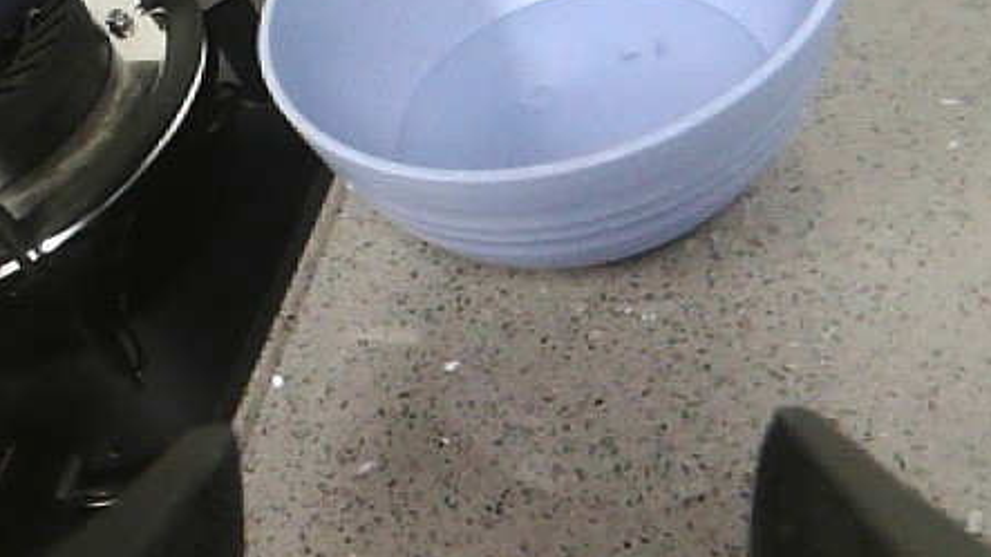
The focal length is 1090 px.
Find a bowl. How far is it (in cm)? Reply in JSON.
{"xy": [551, 36], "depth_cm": 34.7}
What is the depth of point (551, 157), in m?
0.318
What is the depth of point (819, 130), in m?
0.315
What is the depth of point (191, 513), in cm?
9.5
